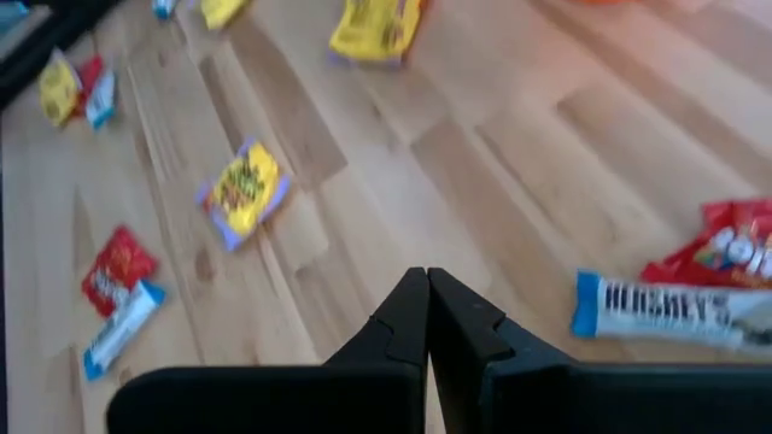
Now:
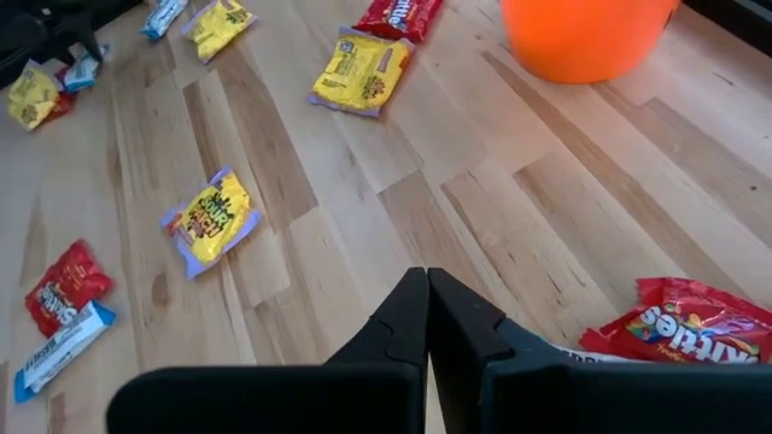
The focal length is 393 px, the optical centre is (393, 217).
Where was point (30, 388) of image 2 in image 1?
[99, 366]
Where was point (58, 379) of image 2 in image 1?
[123, 355]
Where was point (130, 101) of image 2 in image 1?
[149, 84]
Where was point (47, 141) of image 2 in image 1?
[77, 134]
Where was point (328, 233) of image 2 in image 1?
[362, 191]
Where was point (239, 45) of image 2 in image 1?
[249, 11]
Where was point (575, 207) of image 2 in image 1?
[625, 135]
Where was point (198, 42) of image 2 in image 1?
[206, 14]
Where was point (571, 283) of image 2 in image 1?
[626, 216]
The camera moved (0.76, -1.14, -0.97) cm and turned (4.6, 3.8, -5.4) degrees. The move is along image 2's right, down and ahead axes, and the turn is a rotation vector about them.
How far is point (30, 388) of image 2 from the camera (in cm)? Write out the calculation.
In image 1: (99, 366)
Lens distortion: small
With the camera's turn undone = (99, 366) rotated by (-4.6, -3.8, 5.4) degrees = (30, 380)
Shift in y = 380 - 388 = -8 px, too small to triangulate
Depth: about 31.0 cm
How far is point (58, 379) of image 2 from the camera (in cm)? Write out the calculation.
In image 1: (123, 355)
Lens distortion: small
With the camera's turn undone = (123, 355) rotated by (-4.6, -3.8, 5.4) degrees = (59, 370)
Shift in y = 370 - 379 = -9 px, too small to triangulate
Depth: about 31.7 cm
